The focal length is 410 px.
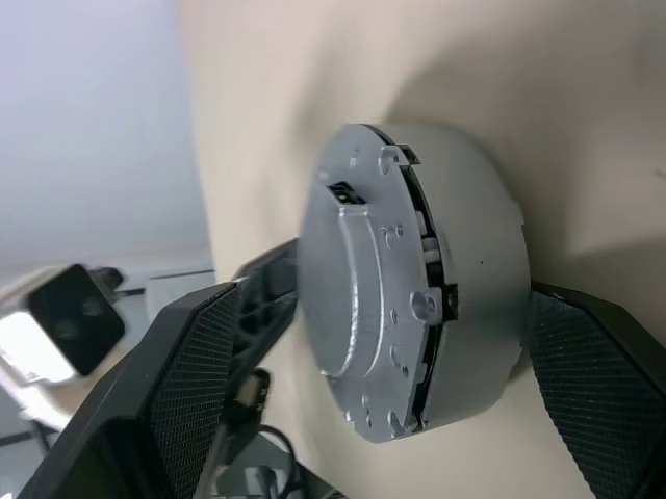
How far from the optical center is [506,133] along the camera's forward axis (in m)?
0.105

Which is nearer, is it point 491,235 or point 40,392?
point 491,235

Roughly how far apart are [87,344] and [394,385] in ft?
0.408

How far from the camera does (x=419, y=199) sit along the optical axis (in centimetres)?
8.4

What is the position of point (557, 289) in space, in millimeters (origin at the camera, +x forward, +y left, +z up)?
(83, -46, -8)

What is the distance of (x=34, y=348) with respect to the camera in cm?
14.4

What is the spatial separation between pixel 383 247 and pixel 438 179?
21mm

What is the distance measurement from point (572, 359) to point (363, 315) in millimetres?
45

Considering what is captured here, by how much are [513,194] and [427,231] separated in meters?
0.036

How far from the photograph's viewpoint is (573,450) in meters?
0.078

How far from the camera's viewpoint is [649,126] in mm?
78

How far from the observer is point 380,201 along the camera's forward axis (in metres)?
0.094

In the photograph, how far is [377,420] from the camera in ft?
0.345

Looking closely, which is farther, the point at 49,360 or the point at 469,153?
the point at 49,360

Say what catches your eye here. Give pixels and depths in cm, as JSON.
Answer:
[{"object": "motor housing", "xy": [475, 300], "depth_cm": 8.5}, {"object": "lid", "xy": [359, 282], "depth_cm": 10.0}]

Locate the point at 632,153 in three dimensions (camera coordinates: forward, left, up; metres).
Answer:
(0.081, -0.060, 0.020)

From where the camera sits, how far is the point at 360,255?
10.0 cm
